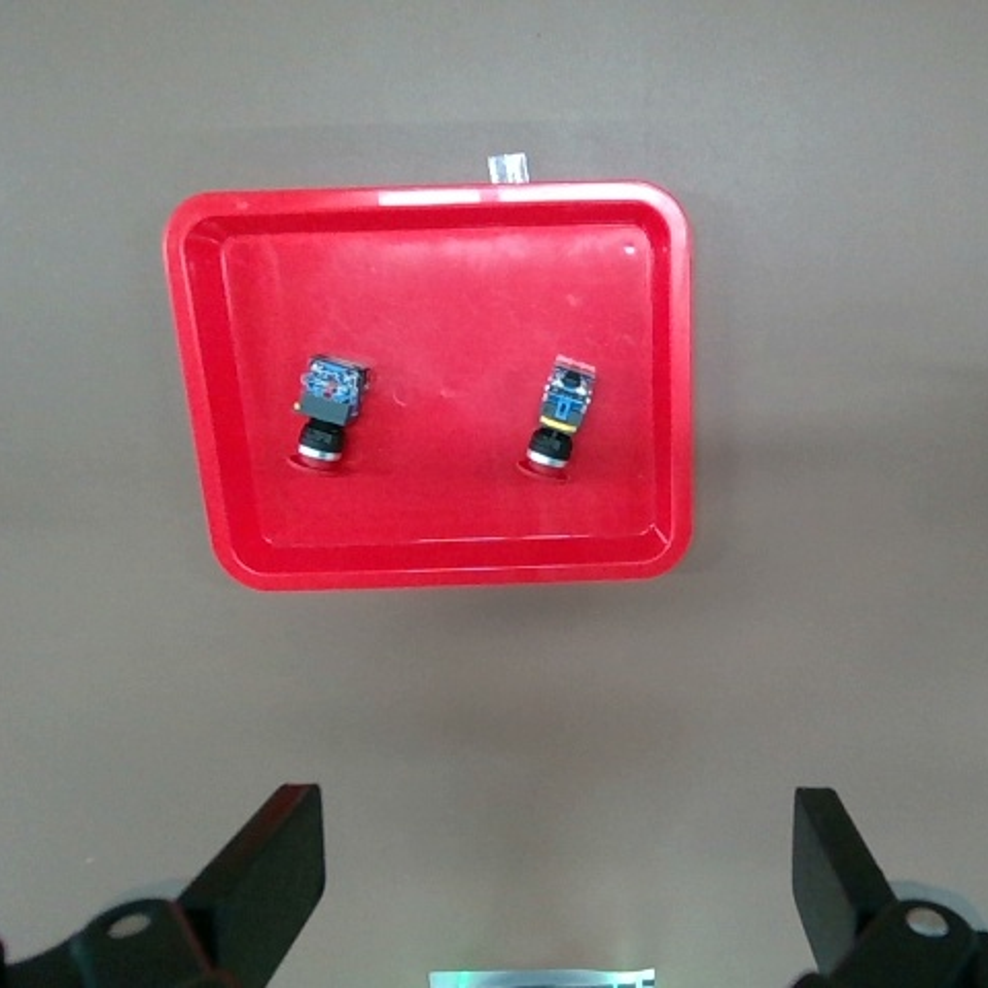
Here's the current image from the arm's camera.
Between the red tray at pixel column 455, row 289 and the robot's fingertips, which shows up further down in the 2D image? The robot's fingertips.
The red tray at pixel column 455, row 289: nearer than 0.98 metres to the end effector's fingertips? Yes.
